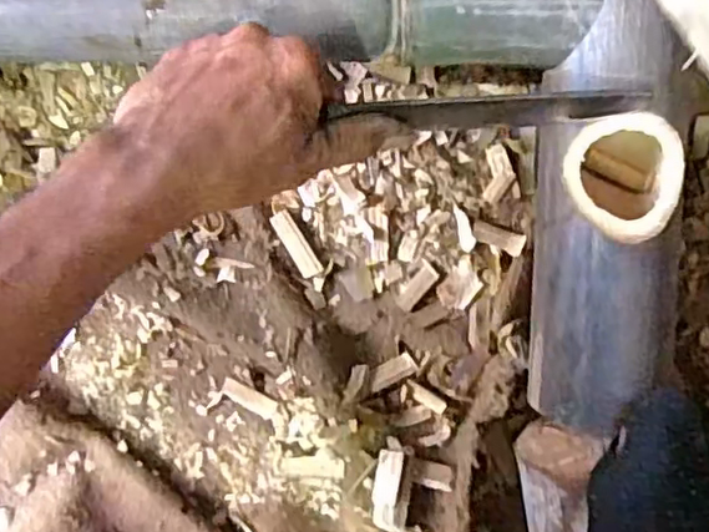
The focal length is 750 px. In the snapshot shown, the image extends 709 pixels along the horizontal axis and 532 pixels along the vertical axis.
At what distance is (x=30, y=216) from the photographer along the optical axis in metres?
0.299

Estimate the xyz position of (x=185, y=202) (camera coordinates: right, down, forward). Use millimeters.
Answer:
(-75, -29, 325)

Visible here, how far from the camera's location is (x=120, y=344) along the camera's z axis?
49.7 cm

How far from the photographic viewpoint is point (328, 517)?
1.699 feet

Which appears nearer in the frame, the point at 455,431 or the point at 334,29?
the point at 334,29

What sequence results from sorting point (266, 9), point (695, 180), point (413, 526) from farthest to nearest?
point (413, 526) > point (695, 180) > point (266, 9)

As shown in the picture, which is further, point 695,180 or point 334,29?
point 695,180

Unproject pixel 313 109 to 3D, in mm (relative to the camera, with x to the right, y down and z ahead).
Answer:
(-20, -76, 353)

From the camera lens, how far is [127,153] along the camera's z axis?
1.042 ft

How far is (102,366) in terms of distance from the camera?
0.501 meters

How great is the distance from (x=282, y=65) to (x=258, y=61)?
0.038ft

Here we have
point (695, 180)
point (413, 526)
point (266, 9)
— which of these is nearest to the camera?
point (266, 9)

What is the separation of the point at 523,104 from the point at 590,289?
0.362ft

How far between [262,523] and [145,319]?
0.152m

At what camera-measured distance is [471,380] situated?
0.500 meters

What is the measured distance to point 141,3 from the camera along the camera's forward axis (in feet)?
1.299

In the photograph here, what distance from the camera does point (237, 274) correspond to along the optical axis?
48.2cm

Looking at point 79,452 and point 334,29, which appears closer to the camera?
point 334,29

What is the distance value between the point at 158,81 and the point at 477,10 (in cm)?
17.6

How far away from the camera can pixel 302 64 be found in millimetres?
346

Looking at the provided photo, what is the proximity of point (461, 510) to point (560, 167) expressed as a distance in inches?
8.62

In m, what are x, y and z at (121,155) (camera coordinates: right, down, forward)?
(-0.101, -0.049, 0.317)

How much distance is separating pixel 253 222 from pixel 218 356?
3.53 inches
